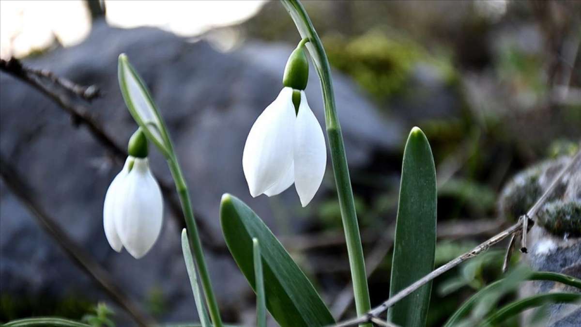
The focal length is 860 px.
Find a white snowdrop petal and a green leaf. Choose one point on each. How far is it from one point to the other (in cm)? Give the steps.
White snowdrop petal: at (308, 152), depth ≈ 26.2 cm
Green leaf: at (414, 232), depth ≈ 29.2 cm
Offset in the image plane ≈ 4.6 cm
Depth offset = 29.2 - 26.2 = 3.0 cm
Total distance = sqrt(offset in the image plane^2 + depth offset^2) = sqrt(4.6^2 + 3.0^2) = 5.5 cm
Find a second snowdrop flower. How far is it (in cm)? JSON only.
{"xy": [286, 140], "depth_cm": 25.9}
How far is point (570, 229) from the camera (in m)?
0.312
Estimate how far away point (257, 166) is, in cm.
25.7
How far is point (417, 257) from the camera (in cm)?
29.1
